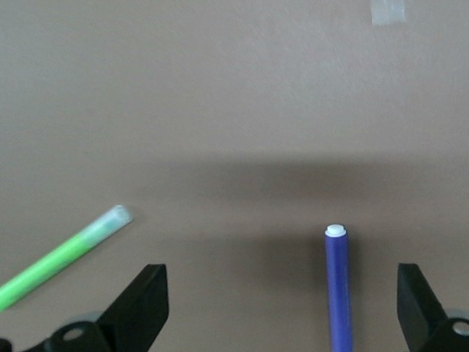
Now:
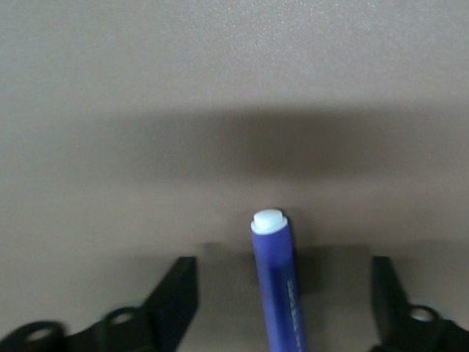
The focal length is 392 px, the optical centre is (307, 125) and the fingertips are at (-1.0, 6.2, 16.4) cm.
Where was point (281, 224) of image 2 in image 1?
[343, 232]
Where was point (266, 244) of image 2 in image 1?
[334, 243]
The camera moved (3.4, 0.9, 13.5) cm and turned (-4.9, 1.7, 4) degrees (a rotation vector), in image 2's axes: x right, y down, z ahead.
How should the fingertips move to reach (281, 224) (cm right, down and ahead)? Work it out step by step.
In image 1: (343, 232)
Lens distortion: small
Without the rotation = (343, 232) rotated by (4.9, -1.7, -4) degrees = (337, 194)
Disparity in x = 337 - 281 = 56 px
Pixels from centre = 337 - 307 = 30 px
Depth = (focal length × move right - pixels from centre × move ahead) / disparity = (392 × 3.4 - 30 × 13.5) / 56 = (1332.8 - 405) / 56 = 927.8 / 56 = 16.6 cm
Right of the camera = (x - centre x) × depth / focal length = (281 - 307) × 16.6 / 392 = -1.1 cm
Down from the camera = (y - centre y) × depth / focal length = (224 - 125) × 16.6 / 392 = 4.2 cm
Offset = (right, down, depth) - fingertips = (-1.1, 4.2, 16.6) - (-1.0, 6.2, 16.4) = (-0.1, -2.0, 0.2) cm
Is that point where the fingertips would close? no
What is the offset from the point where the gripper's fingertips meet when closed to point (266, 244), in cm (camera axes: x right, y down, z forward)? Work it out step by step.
In image 1: (334, 243)
Lens distortion: small
Without the rotation = (334, 243) rotated by (4.9, -1.7, -4) degrees = (329, 205)
Disparity in x = 329 - 266 = 63 px
Pixels from centre = 329 - 307 = 22 px
Depth = (focal length × move right - pixels from centre × move ahead) / disparity = (392 × 3.4 - 22 × 13.5) / 63 = (1332.8 - 297) / 63 = 1035.8 / 63 = 16.4 cm
Right of the camera = (x - centre x) × depth / focal length = (266 - 307) × 16.4 / 392 = -1.7 cm
Down from the camera = (y - centre y) × depth / focal length = (244 - 125) × 16.4 / 392 = 5.0 cm
Offset = (right, down, depth) - fingertips = (-1.7, 5.0, 16.4) - (-1.0, 6.2, 16.4) = (-0.7, -1.2, 0.0) cm
Is that point where the fingertips would close? maybe
